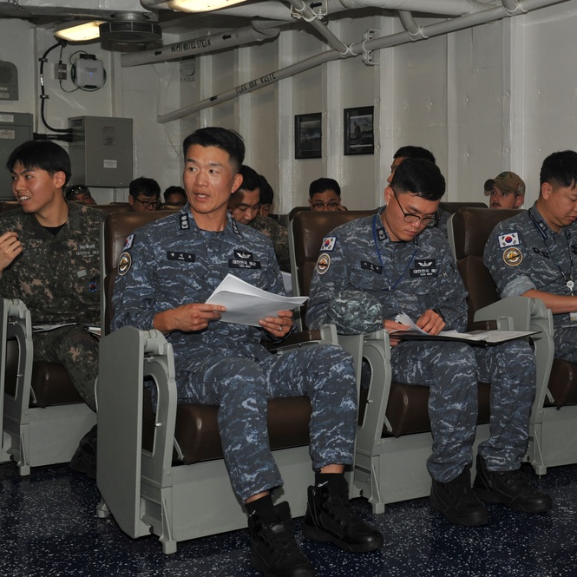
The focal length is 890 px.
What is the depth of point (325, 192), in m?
6.10
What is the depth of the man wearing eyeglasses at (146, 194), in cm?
691.0
